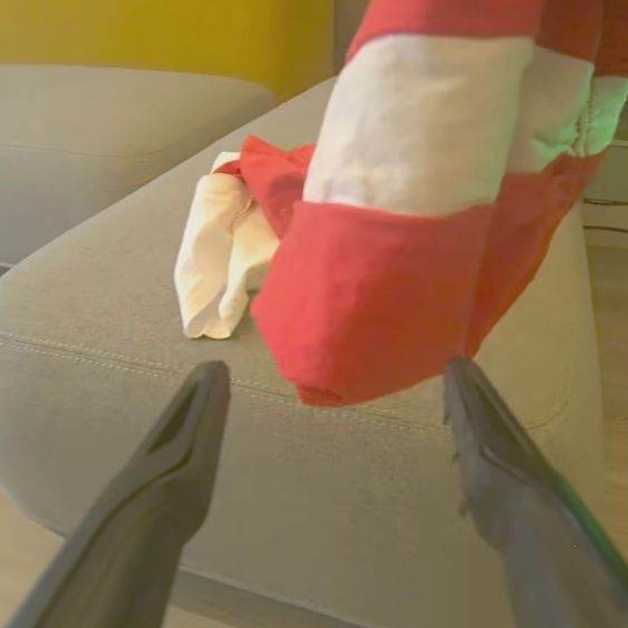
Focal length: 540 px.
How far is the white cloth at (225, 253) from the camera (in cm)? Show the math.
Physical size ≈ 13.4 cm
Edge pixels: (202, 337), (245, 185)
Size in pixels = sqrt((245 - 202)^2 + (337 - 185)^2) = 158 px
Depth = focal length * physical size / size in pixels = 540 * 13.4 / 158 = 45.8 cm
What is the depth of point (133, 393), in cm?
43.6
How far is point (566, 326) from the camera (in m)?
0.458
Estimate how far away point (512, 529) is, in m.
0.079
